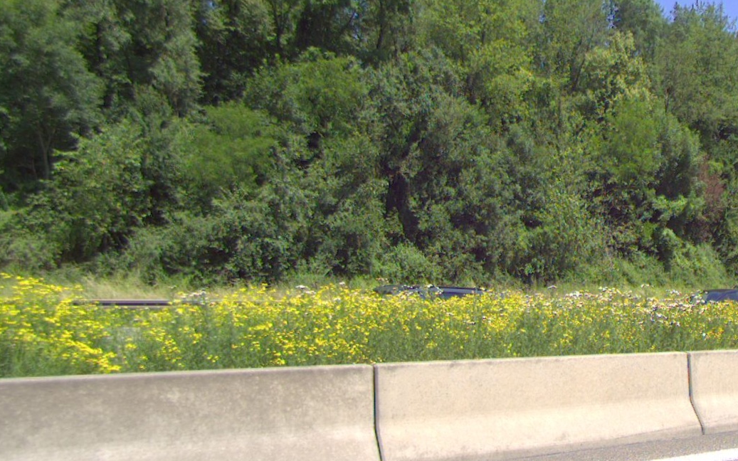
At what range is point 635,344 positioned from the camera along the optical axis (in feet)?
23.7

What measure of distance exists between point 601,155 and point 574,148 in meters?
3.42

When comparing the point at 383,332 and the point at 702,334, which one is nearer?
the point at 383,332

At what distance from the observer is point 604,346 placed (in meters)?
6.89

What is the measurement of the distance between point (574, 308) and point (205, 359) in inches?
155

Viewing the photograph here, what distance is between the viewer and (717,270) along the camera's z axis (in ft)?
142

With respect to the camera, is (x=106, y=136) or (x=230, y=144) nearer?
(x=106, y=136)

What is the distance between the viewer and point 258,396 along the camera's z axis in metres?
5.34

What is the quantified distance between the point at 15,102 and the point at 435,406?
35.6m

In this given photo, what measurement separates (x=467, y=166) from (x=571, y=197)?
613 centimetres

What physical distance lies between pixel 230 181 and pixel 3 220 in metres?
9.03

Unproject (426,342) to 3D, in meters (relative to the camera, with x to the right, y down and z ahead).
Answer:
(0.52, 0.96, 6.20)

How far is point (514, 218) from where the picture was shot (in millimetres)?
36991

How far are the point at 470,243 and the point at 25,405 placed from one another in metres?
32.9

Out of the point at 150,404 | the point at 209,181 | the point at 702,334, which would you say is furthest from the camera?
the point at 209,181

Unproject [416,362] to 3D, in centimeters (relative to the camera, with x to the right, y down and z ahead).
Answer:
(40, 106, 582)

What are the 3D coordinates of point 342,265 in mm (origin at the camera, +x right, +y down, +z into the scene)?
(-1140, 1596, 33821)

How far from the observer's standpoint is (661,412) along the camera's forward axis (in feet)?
21.5

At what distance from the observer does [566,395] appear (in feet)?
20.7

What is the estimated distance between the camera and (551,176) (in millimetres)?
38906

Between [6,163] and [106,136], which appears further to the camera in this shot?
[6,163]

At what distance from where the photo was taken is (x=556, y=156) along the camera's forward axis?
41983 millimetres

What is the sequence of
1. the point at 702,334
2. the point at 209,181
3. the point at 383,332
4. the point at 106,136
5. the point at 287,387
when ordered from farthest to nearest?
the point at 209,181 > the point at 106,136 > the point at 702,334 > the point at 383,332 > the point at 287,387
